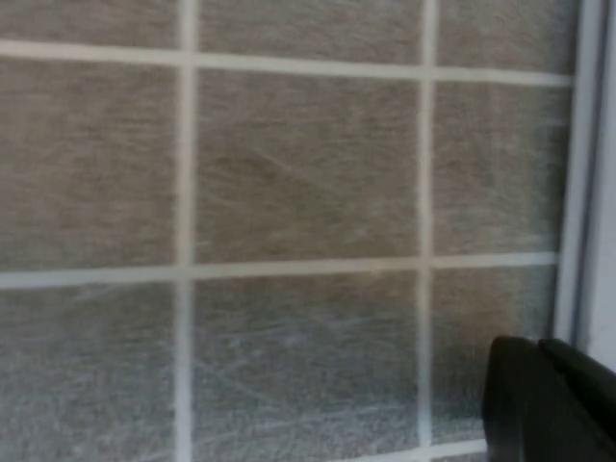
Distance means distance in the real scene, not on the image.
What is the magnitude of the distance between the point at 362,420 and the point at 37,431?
7.0 cm

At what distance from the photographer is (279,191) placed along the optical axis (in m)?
0.133

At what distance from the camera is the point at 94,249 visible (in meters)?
0.122

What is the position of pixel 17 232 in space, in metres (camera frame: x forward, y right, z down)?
(0.118, -0.058, -0.001)

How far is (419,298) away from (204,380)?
0.177 feet

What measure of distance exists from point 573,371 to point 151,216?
86 mm

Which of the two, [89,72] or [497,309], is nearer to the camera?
[89,72]

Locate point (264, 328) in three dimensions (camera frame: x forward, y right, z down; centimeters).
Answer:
(13.1, -0.9, 2.0)

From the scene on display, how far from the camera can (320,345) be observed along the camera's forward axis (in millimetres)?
134

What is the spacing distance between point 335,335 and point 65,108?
0.077 meters

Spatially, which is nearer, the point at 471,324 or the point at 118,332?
the point at 118,332

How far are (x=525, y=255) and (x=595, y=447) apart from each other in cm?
7.9

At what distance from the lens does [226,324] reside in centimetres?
12.8

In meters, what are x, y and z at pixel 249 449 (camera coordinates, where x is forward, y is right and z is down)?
(0.129, -0.012, 0.046)

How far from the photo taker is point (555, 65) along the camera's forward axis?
0.502 feet

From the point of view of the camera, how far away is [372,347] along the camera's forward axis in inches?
5.41

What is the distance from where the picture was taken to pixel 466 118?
147 mm

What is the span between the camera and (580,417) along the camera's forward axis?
8.2 centimetres

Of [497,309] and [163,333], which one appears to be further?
[497,309]

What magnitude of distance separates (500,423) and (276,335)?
0.051 m

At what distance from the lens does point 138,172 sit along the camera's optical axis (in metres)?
0.125
